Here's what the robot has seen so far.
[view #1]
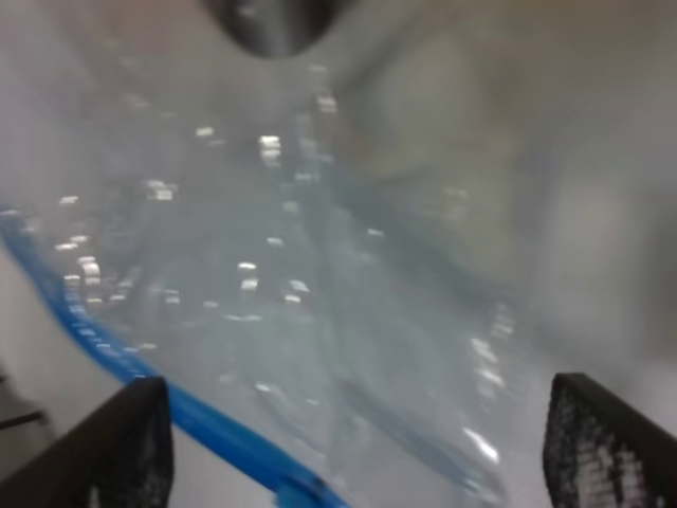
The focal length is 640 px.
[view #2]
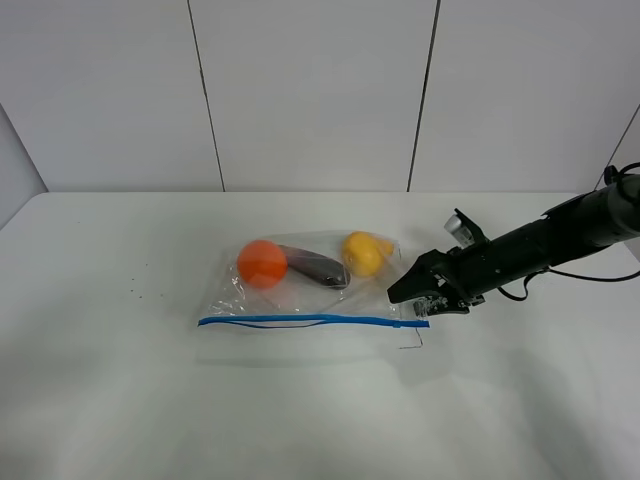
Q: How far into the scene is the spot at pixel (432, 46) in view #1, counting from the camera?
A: approximately 157mm
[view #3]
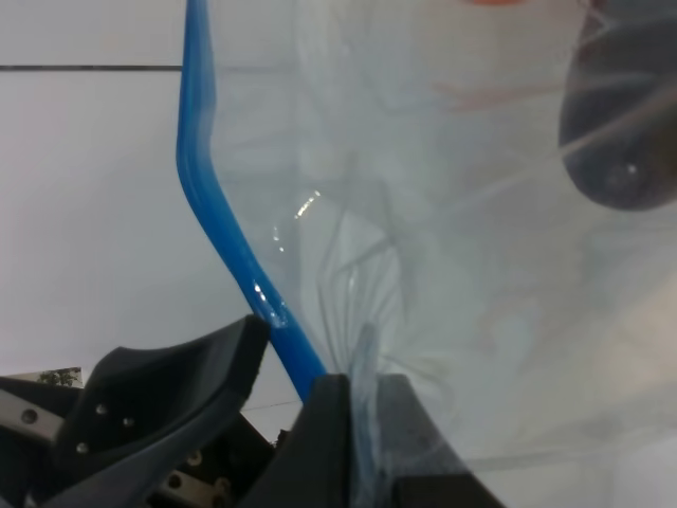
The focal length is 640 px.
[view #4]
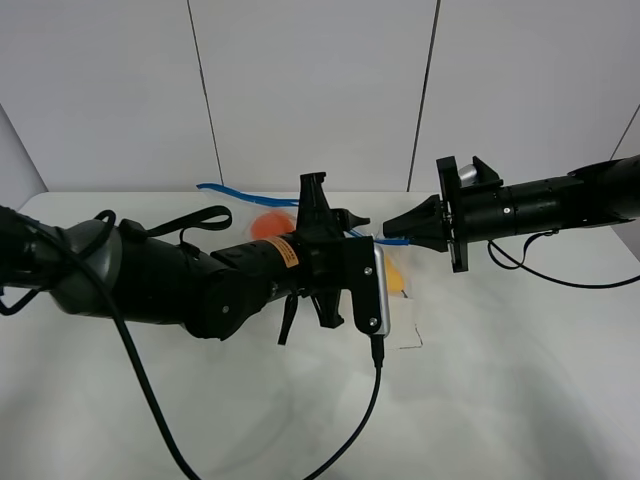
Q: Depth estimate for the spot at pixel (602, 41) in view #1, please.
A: approximately 129mm
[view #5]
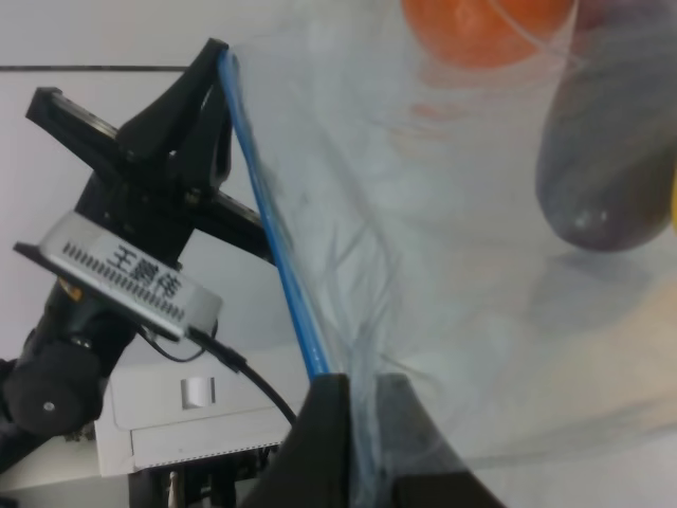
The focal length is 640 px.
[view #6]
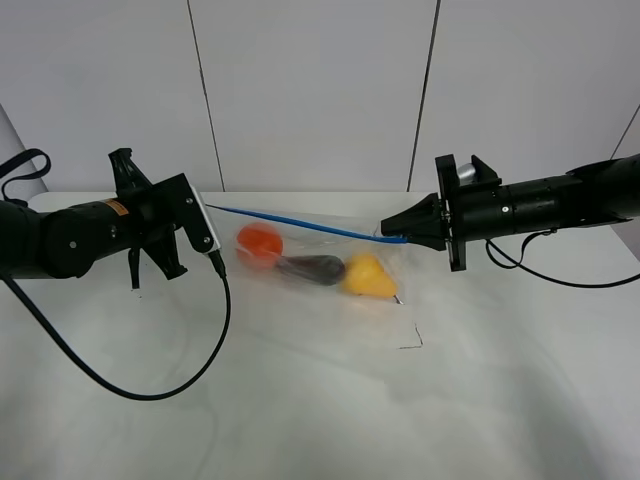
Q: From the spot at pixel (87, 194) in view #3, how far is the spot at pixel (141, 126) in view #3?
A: approximately 65mm
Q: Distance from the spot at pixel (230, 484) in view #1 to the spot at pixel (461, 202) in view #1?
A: approximately 153mm
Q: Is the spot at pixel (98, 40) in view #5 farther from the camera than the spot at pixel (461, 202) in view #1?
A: yes
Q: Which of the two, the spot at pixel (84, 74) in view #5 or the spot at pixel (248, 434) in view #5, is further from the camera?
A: the spot at pixel (248, 434) in view #5
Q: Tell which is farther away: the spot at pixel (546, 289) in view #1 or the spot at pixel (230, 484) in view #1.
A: the spot at pixel (230, 484) in view #1
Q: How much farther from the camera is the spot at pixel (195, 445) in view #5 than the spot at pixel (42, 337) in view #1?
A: 333mm
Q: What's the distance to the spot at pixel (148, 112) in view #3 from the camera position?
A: approximately 483mm
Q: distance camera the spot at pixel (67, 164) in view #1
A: approximately 328mm
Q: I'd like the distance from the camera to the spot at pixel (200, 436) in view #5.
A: approximately 711mm
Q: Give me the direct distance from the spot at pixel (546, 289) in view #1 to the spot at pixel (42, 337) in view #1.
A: approximately 322mm
